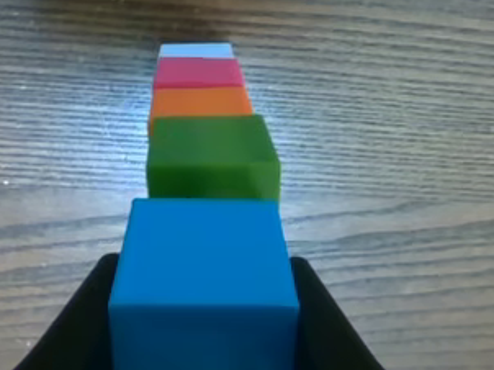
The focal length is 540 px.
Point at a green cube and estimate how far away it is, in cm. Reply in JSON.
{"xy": [211, 151], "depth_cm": 10.6}
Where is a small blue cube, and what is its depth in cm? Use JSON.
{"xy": [205, 305], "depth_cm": 7.5}
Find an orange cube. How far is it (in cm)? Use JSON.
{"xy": [175, 100], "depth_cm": 13.1}
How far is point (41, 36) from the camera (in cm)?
19.6
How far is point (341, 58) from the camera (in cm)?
20.1
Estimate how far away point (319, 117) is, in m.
0.210
